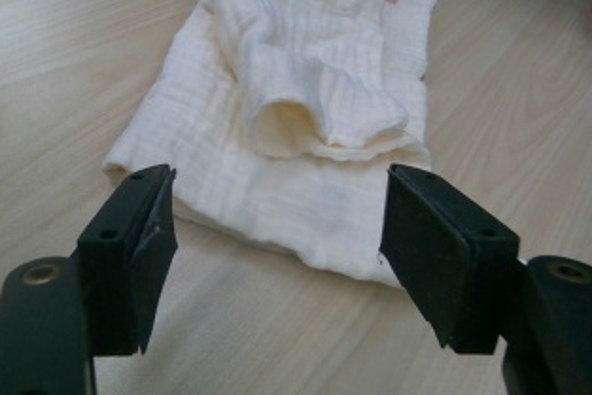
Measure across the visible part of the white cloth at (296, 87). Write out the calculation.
True size: about 14.1 cm
Edge pixels: (175, 42), (423, 135)
Apparent size = sqrt((423 - 175)^2 + (135 - 42)^2) = 265 px
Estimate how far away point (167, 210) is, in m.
0.09
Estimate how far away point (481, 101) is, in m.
0.25
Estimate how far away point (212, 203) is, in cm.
17.4
